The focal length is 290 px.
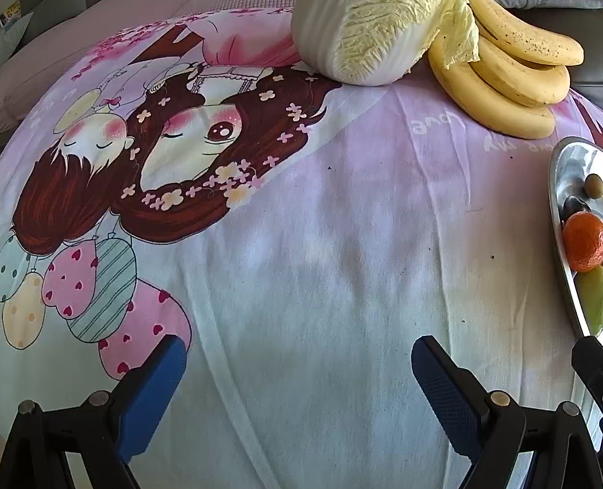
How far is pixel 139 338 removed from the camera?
14.4 centimetres

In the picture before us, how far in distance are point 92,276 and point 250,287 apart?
116mm

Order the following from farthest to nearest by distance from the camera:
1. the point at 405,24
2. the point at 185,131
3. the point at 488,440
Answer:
the point at 185,131 → the point at 405,24 → the point at 488,440

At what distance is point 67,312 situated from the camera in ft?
0.49

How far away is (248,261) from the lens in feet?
0.53

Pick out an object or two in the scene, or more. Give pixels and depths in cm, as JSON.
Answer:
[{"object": "printed cloth", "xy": [322, 264], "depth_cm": 16.1}]

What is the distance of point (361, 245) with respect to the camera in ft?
0.54

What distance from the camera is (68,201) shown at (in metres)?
0.19

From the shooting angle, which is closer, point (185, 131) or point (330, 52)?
point (330, 52)

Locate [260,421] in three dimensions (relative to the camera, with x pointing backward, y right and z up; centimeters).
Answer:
(-12.7, -2.1, -9.0)

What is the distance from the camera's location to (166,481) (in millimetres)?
109

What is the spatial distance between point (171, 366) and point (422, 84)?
280mm

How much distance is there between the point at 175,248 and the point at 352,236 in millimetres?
108

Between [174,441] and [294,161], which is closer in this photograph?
[174,441]

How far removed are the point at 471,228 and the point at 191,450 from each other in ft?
0.71

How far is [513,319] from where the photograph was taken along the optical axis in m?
0.14

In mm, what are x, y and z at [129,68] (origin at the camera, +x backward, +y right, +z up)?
(-247, -199, 209)

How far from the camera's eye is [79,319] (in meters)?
0.15
